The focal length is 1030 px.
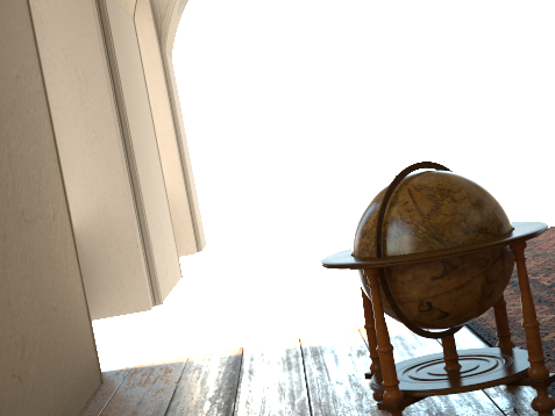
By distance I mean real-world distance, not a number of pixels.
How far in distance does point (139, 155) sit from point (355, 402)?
8.02m

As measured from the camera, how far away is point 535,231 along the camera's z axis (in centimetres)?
556

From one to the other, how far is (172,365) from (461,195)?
404 cm

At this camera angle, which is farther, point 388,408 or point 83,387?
point 83,387

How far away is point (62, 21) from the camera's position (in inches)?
506

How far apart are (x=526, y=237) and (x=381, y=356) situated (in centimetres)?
99

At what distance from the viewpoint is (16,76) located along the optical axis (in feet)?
25.1

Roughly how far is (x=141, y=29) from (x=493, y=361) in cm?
1587

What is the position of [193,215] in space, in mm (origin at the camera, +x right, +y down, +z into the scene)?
(-1736, 159, 21257)

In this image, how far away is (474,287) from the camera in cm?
559

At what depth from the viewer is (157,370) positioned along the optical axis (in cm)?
881

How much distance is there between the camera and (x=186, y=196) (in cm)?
2109

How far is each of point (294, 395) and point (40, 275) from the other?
78.2 inches

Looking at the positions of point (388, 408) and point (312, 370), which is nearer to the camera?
point (388, 408)

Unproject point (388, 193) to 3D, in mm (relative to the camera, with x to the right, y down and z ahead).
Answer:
(602, -78, 5718)

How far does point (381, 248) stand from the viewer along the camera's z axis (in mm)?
5636

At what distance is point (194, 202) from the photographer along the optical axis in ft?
71.3

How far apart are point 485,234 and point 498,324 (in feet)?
3.24

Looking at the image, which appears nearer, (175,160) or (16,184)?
(16,184)

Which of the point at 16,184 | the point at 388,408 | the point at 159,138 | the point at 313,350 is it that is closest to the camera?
the point at 388,408

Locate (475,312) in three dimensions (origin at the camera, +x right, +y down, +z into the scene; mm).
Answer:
(1081, 574, 5730)

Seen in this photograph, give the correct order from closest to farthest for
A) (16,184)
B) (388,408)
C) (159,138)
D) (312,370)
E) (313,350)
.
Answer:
(388,408) < (16,184) < (312,370) < (313,350) < (159,138)

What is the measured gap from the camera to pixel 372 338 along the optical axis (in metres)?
6.35
